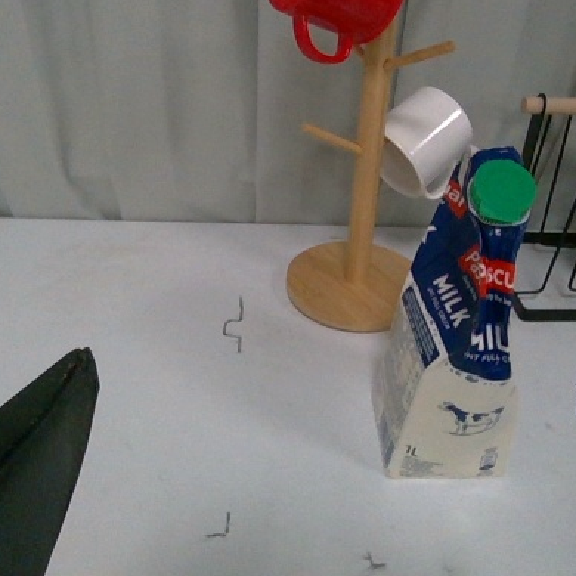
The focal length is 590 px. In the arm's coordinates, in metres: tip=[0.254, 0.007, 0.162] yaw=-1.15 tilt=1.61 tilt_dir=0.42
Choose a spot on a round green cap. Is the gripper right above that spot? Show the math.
Round green cap: pixel (501, 185)
Going straight down, the gripper lands: below the picture
Error right in the picture ~ 0.103 m
Error up in the picture ~ 0.179 m
Picture right, in the arm's axes = (cos(yaw), sin(yaw)) = (cos(-1.15), sin(-1.15)) = (0.408, -0.913)
Picture up, in the arm's axes = (-sin(yaw), cos(yaw)) = (0.913, 0.408)
Move = error right * picture right + error up * picture up = 0.103 * (0.408, -0.913) + 0.179 * (0.913, 0.408) = (0.205, -0.021) m
Target = tip + move = (0.254, 0.007) + (0.205, -0.021) = (0.459, -0.014) m
Distance to move = sqrt(0.205**2 + (-0.021)**2) = 0.206 m
Lined up (within 0.02 m)? 0.206 >= 0.02, so no
